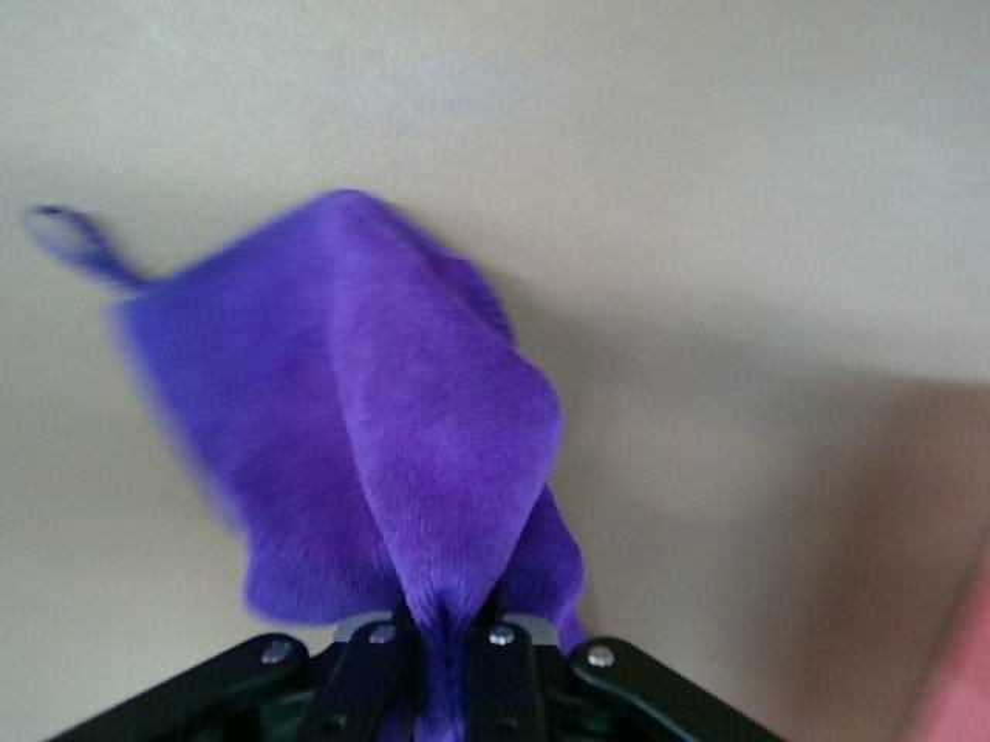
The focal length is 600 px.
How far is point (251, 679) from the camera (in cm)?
10.2
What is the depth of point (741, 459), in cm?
21.8
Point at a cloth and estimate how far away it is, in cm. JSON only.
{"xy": [402, 462], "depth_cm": 14.0}
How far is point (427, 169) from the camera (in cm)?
19.0
